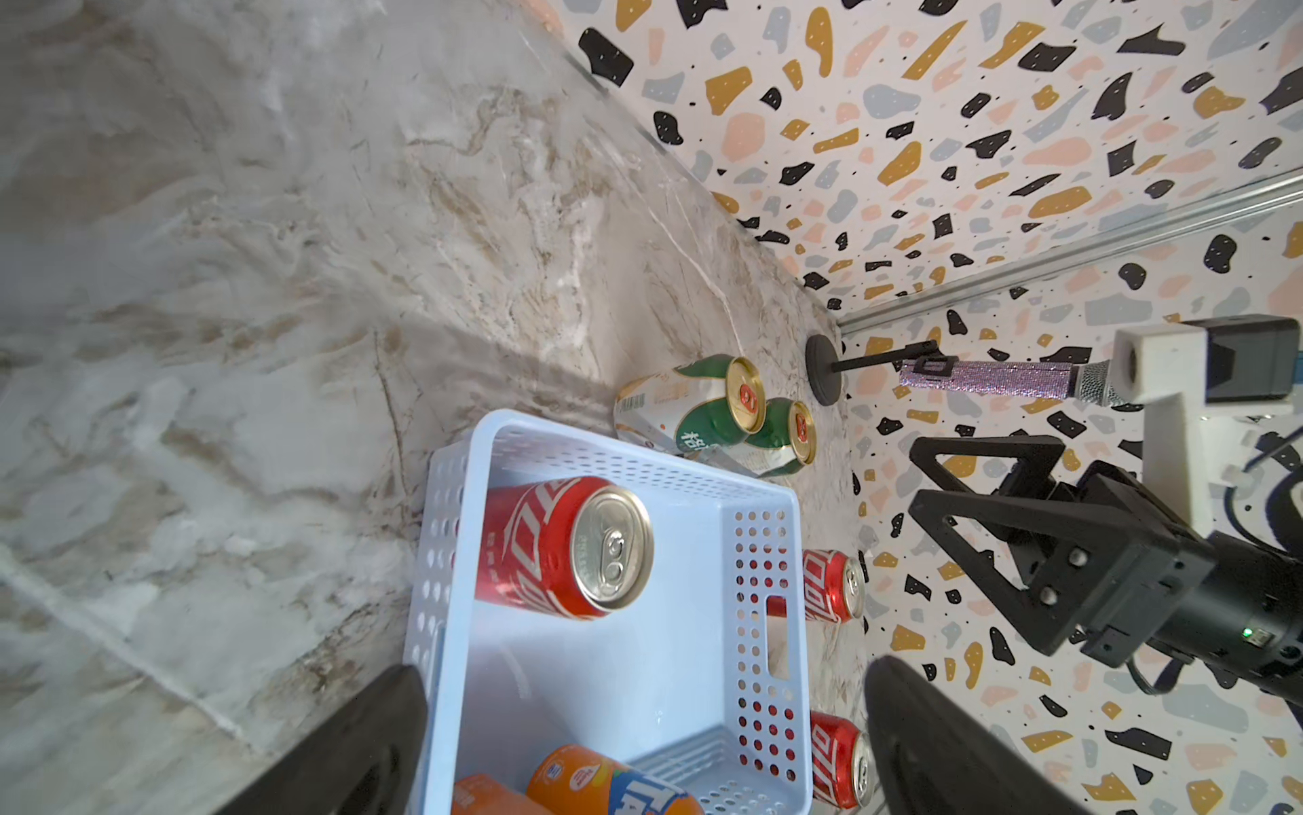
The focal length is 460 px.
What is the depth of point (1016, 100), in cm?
46.7
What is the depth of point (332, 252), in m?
0.246
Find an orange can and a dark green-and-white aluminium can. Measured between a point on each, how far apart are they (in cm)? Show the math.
Orange can: pixel (581, 782), depth: about 26.2 cm
Dark green-and-white aluminium can: pixel (689, 409), depth: about 32.7 cm
Gap in the image plane: about 21.3 cm
Depth gap = 32.7 - 26.2 = 6.5 cm
Straight-line distance = sqrt(gap in the image plane^2 + depth gap^2) = sqrt(21.3^2 + 6.5^2) = 22.3 cm
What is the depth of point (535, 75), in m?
0.371
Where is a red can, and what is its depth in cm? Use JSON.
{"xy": [567, 530], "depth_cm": 20.0}
